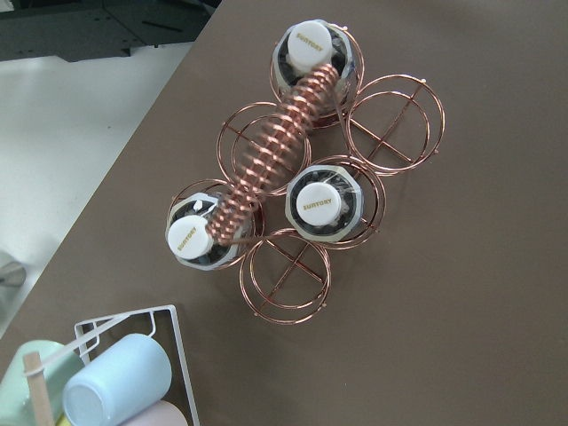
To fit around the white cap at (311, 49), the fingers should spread 3.6 centimetres.
